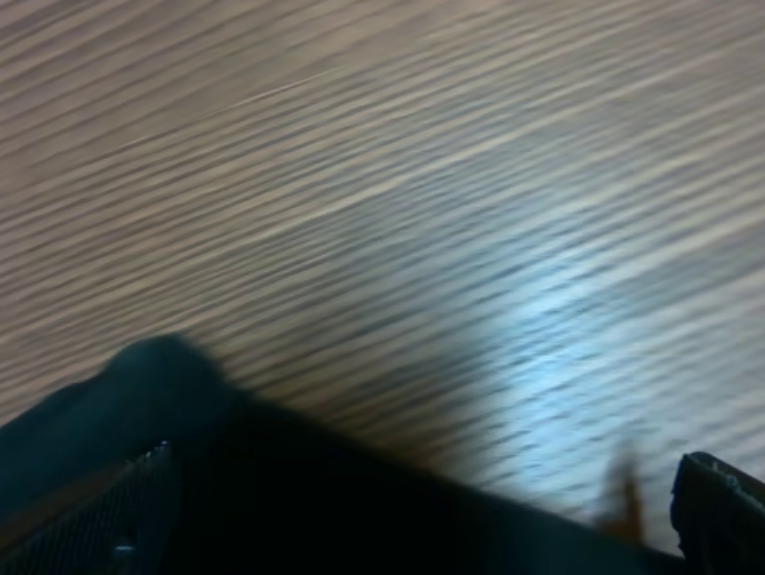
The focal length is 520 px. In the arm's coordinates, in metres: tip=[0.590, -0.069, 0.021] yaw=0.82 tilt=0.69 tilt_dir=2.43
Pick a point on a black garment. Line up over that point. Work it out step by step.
Black garment: at (298, 505)
Where the gripper would land: (429, 460)
Offset right in the picture ≈ -0.029 m
Offset up in the picture ≈ -0.010 m
Picture right, in the arm's axes = (cos(yaw), sin(yaw)) = (cos(0.82), sin(0.82)) = (0.682, 0.731)
Picture up, in the arm's axes = (-sin(yaw), cos(yaw)) = (-0.731, 0.682)
Move = offset right × picture right + offset up × picture up = -0.029 × (0.682, 0.731) + (-0.010) × (-0.731, 0.682) = (-0.012, -0.028) m
Goal = tip + move = (0.590, -0.069) + (-0.012, -0.028) = (0.578, -0.097) m
Length of the move = √((-0.012)² + (-0.028)²) = 0.030 m
Already lined up (within 0.02 m)? 0.030 ≥ 0.02, so no
